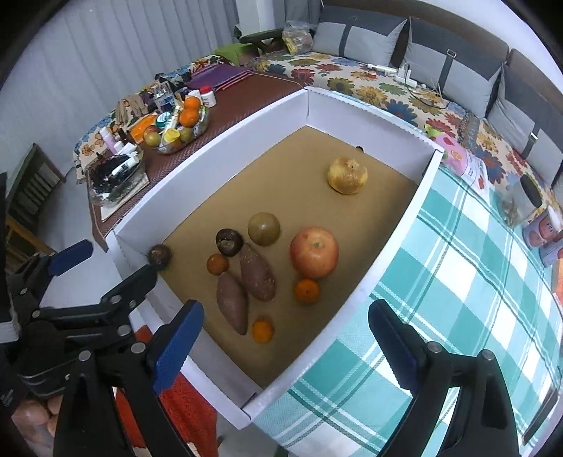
Along the camera's axes, how far is it from the green-and-white checked cloth at pixel (x=464, y=278) to the dull olive-green round fruit at pixel (x=264, y=229) in each of left/right, up/down and forward/back? Use cm. Count right and up and forward as positive. Answer: (-34.1, +8.2, +2.5)
Does the dull olive-green round fruit at pixel (x=264, y=229) span more than 10 cm in width? Answer: no
